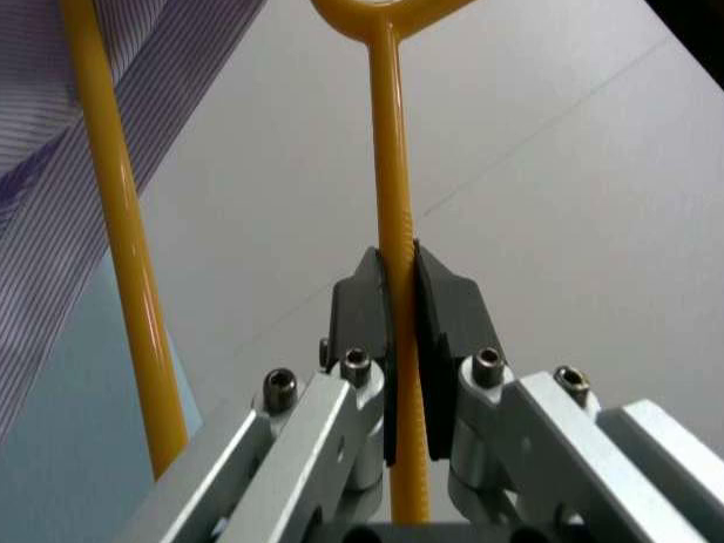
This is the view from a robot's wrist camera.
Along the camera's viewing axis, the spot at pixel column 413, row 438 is 121 millimetres out.
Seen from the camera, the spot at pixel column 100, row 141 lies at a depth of 134 millimetres.
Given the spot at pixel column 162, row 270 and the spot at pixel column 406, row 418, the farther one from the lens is the spot at pixel column 162, row 270.
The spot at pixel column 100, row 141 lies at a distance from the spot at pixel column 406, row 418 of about 129 millimetres.
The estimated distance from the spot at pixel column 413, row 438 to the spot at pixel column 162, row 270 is 622 millimetres.
